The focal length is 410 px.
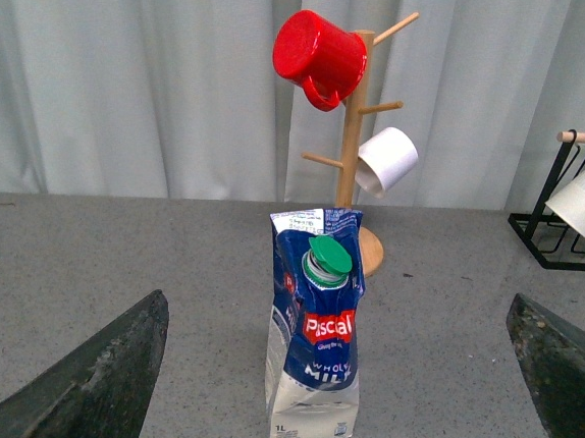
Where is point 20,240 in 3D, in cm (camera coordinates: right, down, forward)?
(-38.2, 3.1, 57.3)

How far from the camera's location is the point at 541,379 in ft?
0.276

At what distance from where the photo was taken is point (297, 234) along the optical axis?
270 millimetres

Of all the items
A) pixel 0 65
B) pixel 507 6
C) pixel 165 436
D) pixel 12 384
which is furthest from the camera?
pixel 0 65

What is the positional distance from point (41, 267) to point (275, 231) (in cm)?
40.8

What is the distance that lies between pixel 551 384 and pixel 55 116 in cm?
70.2

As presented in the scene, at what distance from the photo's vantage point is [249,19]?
1.809ft

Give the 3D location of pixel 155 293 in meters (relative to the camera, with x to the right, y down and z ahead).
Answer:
(-0.032, 0.018, 0.096)

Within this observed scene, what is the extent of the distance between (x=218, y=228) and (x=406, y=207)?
1.068 ft

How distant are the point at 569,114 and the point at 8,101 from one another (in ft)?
2.850

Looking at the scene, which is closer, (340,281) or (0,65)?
(340,281)

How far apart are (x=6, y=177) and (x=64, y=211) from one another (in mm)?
129

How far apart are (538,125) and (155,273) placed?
0.633 metres

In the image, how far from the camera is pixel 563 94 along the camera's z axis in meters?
0.629

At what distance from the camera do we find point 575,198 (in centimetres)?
53.2

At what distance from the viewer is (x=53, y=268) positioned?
52.8cm

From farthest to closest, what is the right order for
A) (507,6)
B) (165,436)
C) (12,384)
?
(507,6) → (12,384) → (165,436)

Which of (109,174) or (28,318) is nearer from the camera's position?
(28,318)

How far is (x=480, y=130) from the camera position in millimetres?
638

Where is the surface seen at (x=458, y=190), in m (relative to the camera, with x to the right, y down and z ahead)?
(0.286, -0.048, 0.700)

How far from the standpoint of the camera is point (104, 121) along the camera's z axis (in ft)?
2.048

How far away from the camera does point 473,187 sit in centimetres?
69.6
